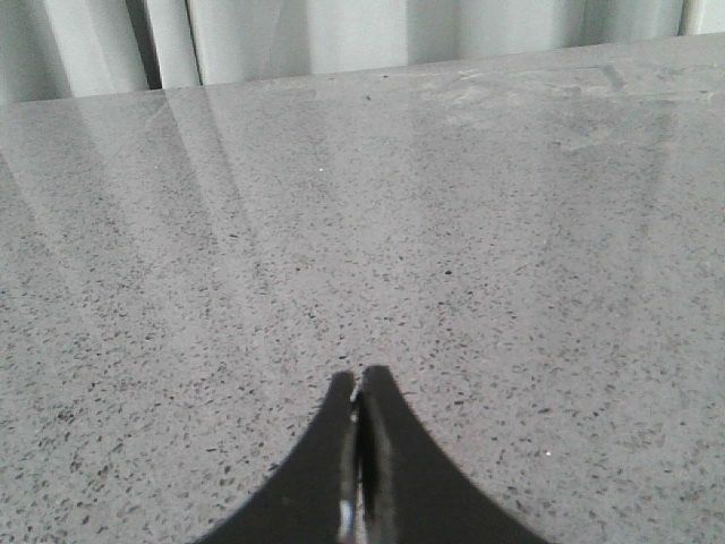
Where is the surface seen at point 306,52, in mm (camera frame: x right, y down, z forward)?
(-58, -230, 626)

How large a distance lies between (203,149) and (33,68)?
34.0cm

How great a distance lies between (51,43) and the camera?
2.019ft

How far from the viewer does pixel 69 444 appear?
19.6cm

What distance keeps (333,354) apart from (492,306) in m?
0.071

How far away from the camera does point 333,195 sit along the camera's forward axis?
0.351m

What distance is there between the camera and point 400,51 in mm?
616

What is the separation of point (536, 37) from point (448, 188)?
1.195ft

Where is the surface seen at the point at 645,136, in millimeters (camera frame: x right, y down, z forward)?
(194, -83, 380)

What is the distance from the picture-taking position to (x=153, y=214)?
1.146ft

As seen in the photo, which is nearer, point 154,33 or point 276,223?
point 276,223

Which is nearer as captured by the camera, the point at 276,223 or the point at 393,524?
the point at 393,524

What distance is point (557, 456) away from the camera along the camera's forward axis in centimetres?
17.4

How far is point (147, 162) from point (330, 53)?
28.1 centimetres

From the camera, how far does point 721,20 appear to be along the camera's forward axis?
602 mm

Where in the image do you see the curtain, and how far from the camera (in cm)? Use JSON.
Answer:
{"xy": [340, 35], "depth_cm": 61.4}

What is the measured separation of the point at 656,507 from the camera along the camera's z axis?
6.17 inches

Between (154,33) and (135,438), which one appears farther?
(154,33)
